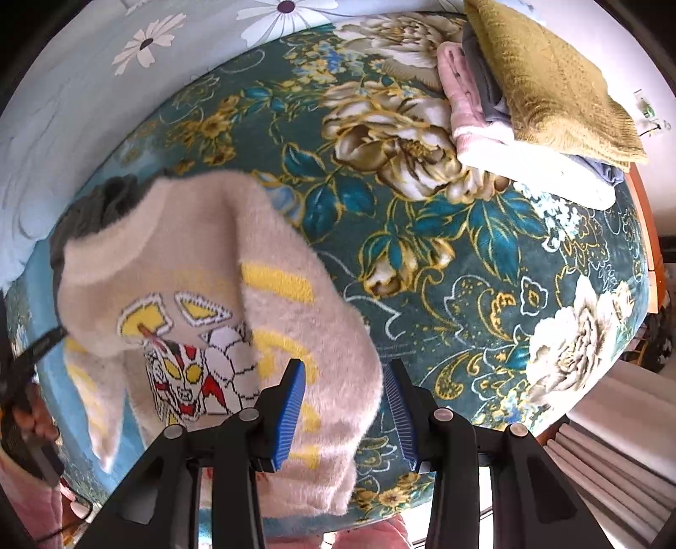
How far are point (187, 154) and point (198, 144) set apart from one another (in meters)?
0.018

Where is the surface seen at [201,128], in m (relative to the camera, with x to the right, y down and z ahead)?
(-0.178, -0.210, 0.256)

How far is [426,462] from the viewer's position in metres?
0.060

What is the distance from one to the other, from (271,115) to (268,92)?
0.047 meters

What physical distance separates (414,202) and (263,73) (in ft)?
0.926

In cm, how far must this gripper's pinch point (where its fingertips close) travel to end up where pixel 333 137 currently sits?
24.5

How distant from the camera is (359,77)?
0.262 metres

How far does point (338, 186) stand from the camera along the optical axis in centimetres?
25.3

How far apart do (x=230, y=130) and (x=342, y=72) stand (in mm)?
170

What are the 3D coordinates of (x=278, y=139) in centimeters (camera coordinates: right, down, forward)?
(-6.9, -17.3, 25.8)

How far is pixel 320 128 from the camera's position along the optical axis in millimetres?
260

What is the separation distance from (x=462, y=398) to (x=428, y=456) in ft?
0.663

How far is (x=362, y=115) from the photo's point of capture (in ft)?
0.847

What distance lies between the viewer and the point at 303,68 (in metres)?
0.261

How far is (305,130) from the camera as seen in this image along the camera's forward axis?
260 millimetres

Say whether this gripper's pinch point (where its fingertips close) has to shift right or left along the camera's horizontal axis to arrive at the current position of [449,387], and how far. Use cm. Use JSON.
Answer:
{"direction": "right", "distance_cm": 10.8}

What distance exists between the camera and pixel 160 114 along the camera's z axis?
253mm

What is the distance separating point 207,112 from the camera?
25.7 centimetres

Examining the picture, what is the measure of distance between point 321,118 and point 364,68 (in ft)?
0.383

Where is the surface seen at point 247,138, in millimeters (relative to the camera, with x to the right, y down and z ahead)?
(-108, -179, 257)

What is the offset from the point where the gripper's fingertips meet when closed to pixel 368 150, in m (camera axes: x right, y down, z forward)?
(0.031, -0.187, 0.123)
